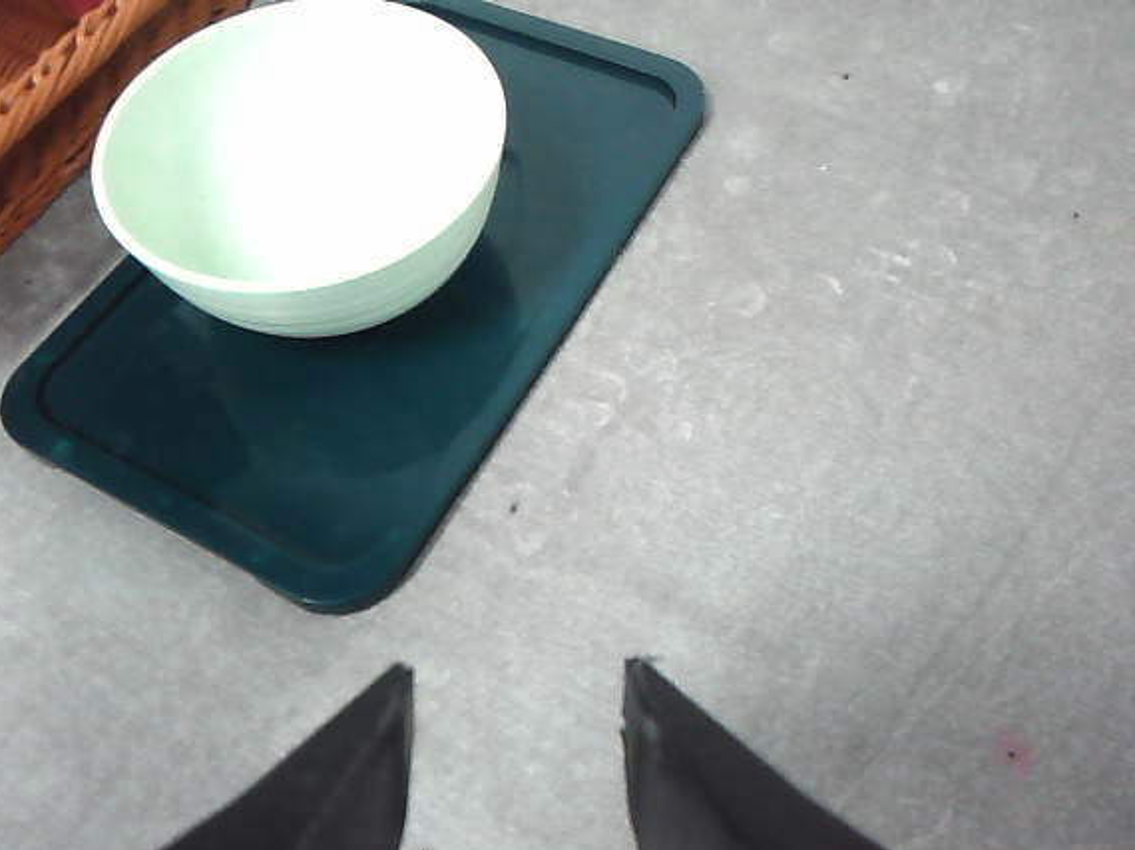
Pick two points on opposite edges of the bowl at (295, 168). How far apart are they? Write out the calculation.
Actual size ~ 12.7 cm
Edge pixels: (92, 168), (498, 168)
Apparent size = 498 - 92 = 406 px
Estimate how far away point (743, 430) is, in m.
0.30
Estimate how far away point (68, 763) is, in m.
0.26
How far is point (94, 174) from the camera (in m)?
0.28
